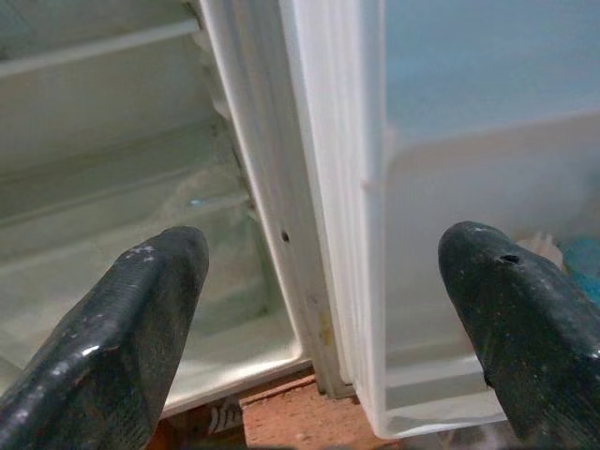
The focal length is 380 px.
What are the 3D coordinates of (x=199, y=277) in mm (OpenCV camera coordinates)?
(-25, 13, 94)

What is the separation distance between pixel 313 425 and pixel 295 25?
1.451ft

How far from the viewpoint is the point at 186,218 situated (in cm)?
41.1

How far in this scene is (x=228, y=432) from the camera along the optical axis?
648 millimetres

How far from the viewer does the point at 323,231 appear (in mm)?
297

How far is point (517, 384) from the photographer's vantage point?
0.071 metres

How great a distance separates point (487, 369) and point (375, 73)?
110mm

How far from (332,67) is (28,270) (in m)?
0.389

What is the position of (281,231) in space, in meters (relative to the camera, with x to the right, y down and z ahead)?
(-0.016, 0.005, 0.301)

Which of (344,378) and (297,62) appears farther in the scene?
(344,378)

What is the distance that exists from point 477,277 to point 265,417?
18.67 inches

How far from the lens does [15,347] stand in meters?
0.456

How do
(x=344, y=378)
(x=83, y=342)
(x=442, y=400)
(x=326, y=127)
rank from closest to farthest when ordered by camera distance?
(x=83, y=342)
(x=326, y=127)
(x=442, y=400)
(x=344, y=378)

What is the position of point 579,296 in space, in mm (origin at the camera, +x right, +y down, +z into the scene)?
(47, 12, 64)

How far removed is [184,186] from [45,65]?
0.163 m

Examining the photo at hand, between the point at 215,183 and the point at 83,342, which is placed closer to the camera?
the point at 83,342

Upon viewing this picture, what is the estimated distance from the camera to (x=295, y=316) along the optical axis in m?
0.374

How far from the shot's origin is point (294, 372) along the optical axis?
50.7 cm

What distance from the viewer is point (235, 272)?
1.609 feet

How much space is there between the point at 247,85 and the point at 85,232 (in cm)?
26.4

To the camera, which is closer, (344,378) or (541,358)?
(541,358)

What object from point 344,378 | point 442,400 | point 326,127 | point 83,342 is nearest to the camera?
point 83,342

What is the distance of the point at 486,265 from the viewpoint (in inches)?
3.10
